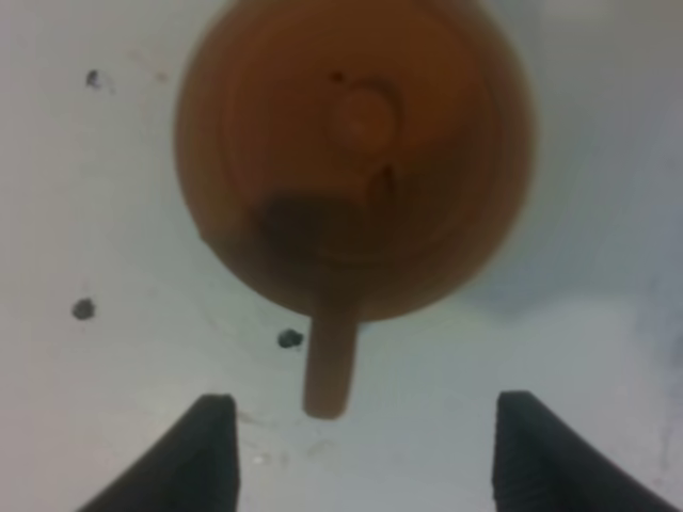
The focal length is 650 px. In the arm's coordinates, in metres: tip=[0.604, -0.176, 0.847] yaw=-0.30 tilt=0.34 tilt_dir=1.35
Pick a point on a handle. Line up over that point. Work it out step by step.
Handle: pixel (328, 367)
Going straight down, the gripper lands at: (349, 333)
Gap right in the image ≈ -0.006 m
Gap up in the image ≈ -0.010 m
Image right, in the arm's axes = (cos(yaw), sin(yaw)) = (cos(-0.30), sin(-0.30)) = (0.955, -0.296)
Image up, in the arm's axes = (-sin(yaw), cos(yaw)) = (0.296, 0.955)
Move = gap right * image right + gap up * image up = -0.006 * (0.955, -0.296) + (-0.010) * (0.296, 0.955) = (-0.009, -0.008) m
Goal = tip + move = (0.604, -0.176) + (-0.009, -0.008) = (0.595, -0.184) m
Length of the move = sqrt((-0.009)^2 + (-0.008)^2) = 0.012 m
Lined up already (within 0.02 m)? 0.012 < 0.02, so yes
